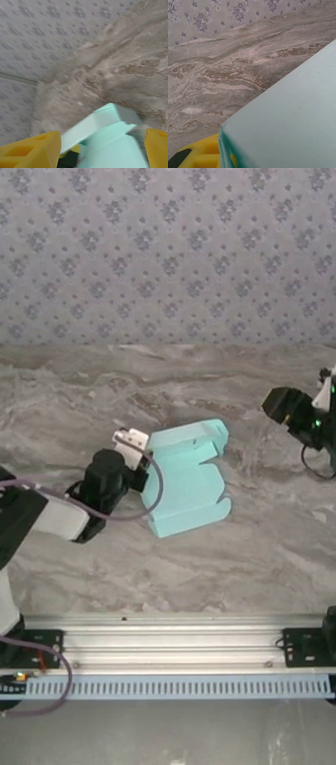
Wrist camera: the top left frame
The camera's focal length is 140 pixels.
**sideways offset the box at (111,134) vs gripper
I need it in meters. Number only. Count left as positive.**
-0.026

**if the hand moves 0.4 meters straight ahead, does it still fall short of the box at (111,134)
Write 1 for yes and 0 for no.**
0

